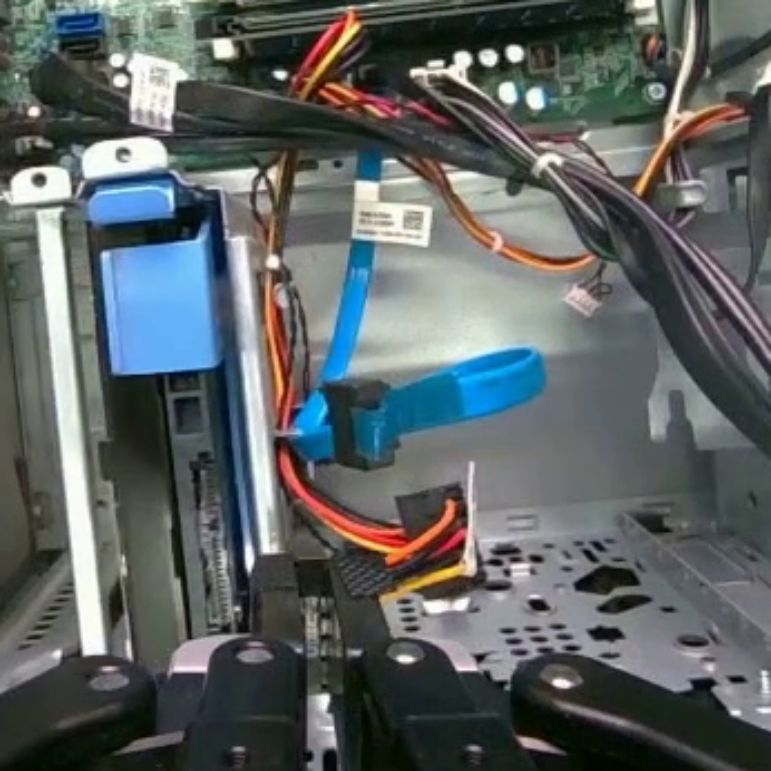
If the camera rolled a full turn around its lens axis, which side of the image would the blue plastic latch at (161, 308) be on, left or right?
Answer:
left
If the robot shifts sideways to the camera's left, does it go toward or away from the blue plastic latch?
Answer:
toward
